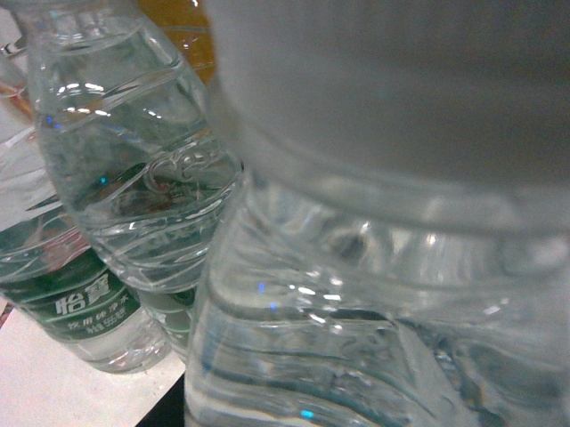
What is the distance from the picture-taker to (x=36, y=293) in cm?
15.1

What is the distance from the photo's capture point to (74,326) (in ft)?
0.581

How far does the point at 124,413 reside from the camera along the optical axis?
218 millimetres

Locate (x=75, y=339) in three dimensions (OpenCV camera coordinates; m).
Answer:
(-0.113, 0.062, 0.187)

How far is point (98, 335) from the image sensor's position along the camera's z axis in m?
0.191

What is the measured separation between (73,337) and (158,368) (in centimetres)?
6.7

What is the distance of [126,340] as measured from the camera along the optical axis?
8.37 inches

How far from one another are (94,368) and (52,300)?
3.64 inches

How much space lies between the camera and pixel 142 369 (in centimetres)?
23.5

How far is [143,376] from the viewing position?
232 mm

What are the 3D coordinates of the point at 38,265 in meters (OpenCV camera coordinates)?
(-0.103, 0.018, 0.146)

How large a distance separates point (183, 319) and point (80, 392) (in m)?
0.137

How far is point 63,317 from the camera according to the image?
0.557 feet

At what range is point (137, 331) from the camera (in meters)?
0.213

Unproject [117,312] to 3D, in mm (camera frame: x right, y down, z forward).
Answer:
(-91, 48, 188)
